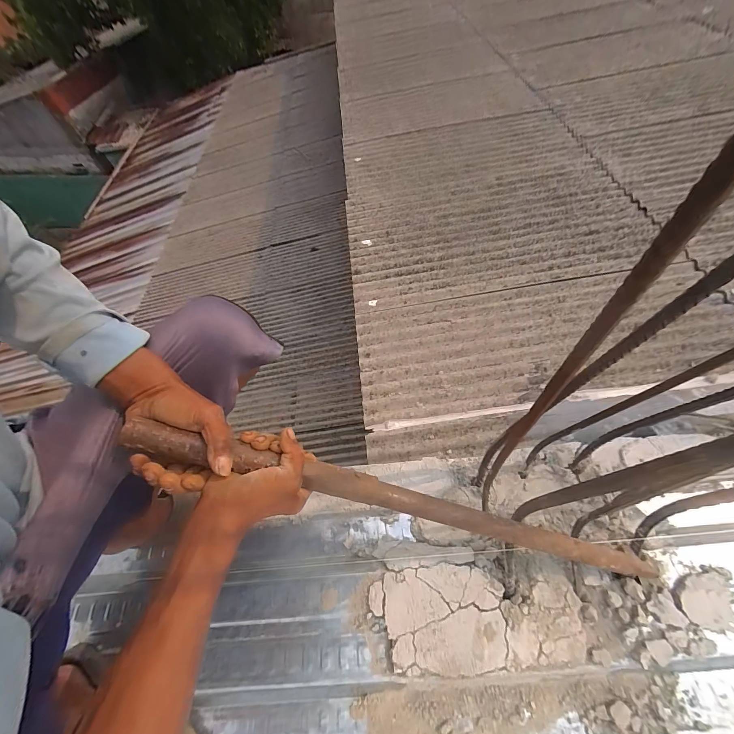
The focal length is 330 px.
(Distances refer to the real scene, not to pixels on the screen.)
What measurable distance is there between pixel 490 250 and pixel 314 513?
6.017 ft

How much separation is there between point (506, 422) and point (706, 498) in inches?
38.13

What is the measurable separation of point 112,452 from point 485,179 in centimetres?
266.8

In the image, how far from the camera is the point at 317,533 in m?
0.60

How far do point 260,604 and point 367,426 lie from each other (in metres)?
0.95

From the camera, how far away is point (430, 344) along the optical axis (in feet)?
5.28

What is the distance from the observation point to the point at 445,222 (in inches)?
83.38

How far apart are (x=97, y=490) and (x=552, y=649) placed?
23.37 inches

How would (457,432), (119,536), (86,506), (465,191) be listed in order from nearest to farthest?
(86,506) → (119,536) → (457,432) → (465,191)

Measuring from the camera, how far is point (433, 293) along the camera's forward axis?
1791 millimetres

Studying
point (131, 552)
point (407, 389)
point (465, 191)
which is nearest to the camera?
point (131, 552)

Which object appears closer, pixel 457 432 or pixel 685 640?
pixel 685 640

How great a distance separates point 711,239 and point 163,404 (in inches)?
101.16

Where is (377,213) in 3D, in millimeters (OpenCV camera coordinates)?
(73, -1081, 2294)

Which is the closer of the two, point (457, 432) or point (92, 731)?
point (92, 731)

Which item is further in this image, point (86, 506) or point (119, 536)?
point (119, 536)

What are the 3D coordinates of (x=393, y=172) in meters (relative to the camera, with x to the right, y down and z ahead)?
(0.197, -1.458, 2.453)

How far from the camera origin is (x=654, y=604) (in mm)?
455

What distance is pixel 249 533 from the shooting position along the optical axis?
0.60m

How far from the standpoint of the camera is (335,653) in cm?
46.7

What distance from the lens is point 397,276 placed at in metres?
1.92

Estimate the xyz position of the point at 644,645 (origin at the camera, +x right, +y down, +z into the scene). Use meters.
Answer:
(0.372, 0.372, 0.437)

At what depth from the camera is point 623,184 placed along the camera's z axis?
2.07 m
